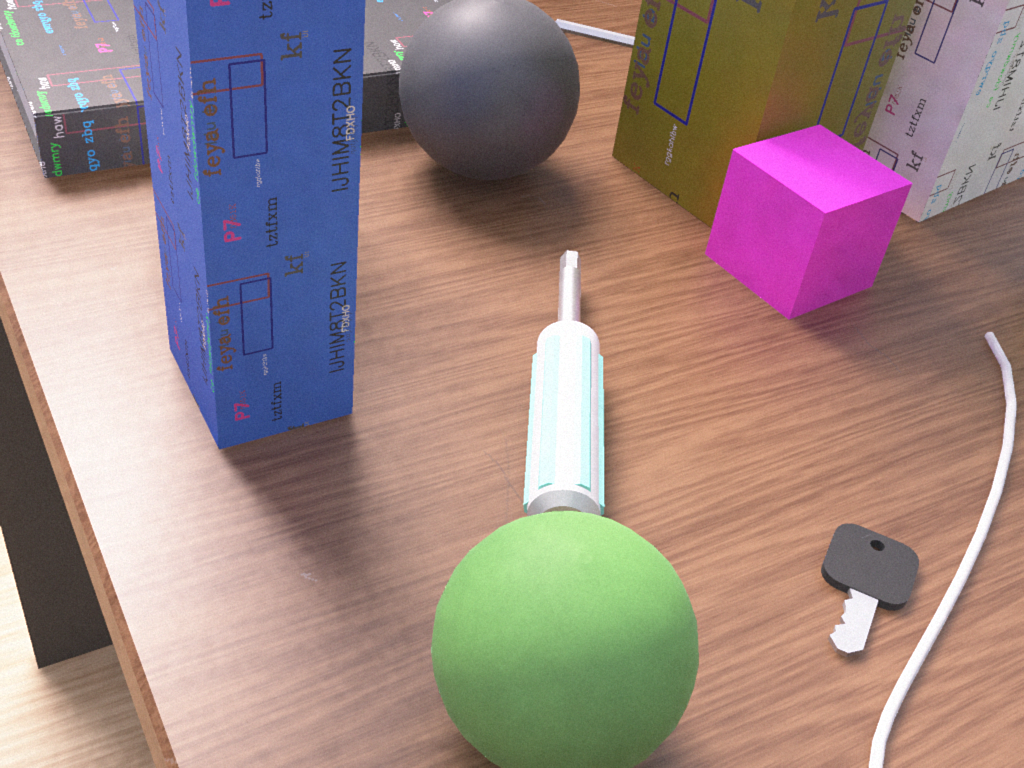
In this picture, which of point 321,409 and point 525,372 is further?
point 525,372

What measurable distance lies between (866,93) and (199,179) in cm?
26.6

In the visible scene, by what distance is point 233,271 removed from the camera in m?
0.280

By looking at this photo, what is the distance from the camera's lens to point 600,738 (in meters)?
0.221

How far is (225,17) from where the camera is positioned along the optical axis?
0.783ft

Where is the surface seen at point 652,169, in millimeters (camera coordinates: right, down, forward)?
(54, -83, 446)

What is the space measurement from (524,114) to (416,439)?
13.3 centimetres

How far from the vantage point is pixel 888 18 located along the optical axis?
1.323ft

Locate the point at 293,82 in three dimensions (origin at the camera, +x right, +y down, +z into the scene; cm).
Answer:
(-4.9, -6.7, 25.6)

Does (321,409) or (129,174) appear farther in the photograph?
(129,174)

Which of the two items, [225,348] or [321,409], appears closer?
[225,348]

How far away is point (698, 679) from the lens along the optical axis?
277mm

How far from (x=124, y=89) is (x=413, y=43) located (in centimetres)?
10.4

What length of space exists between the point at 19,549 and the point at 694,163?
838mm

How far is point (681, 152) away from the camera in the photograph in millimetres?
430

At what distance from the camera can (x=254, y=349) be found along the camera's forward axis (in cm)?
29.9

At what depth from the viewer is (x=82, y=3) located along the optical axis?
1.501 feet
